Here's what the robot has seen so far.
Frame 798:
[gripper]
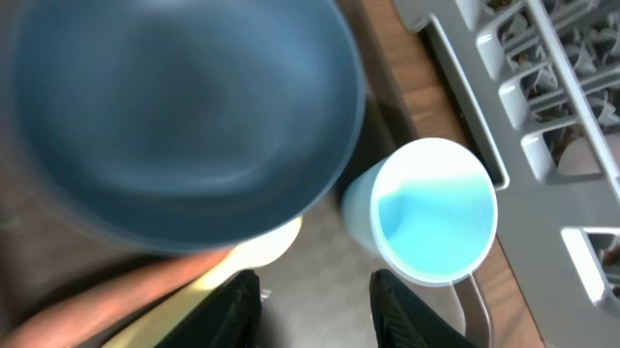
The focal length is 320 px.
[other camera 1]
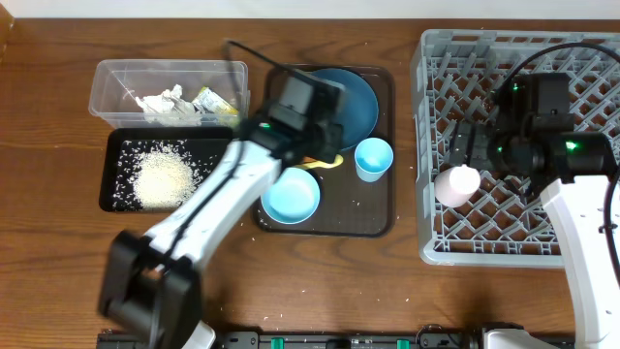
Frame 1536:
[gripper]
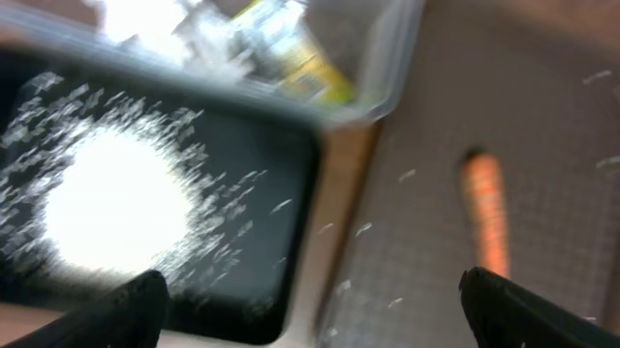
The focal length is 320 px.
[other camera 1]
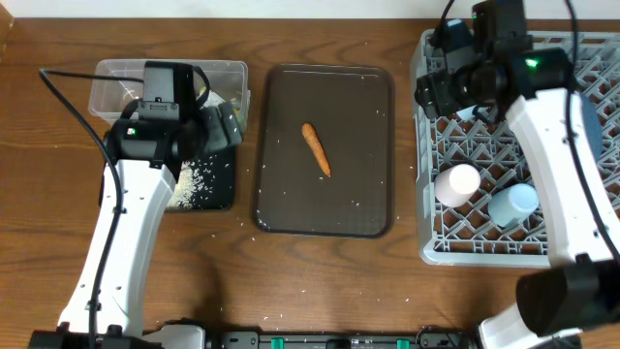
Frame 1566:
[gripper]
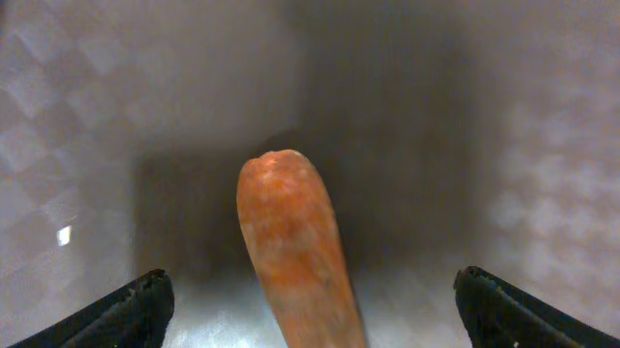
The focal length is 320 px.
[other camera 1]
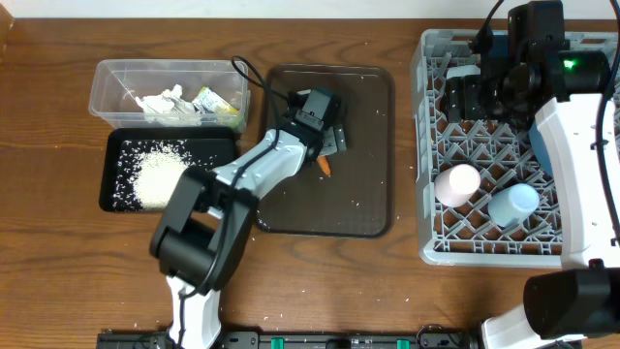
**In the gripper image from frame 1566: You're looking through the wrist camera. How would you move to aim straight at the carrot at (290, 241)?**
Roughly 0.6 cm to the left and 1.4 cm up.

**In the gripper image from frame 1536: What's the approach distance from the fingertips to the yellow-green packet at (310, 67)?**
Roughly 23.0 cm.

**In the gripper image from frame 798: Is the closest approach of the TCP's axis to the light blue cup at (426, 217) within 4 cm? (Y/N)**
N.

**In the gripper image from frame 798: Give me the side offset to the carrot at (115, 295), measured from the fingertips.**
11.4 cm to the left or so.

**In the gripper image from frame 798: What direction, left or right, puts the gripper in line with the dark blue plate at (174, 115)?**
Left for the dark blue plate at (174, 115).

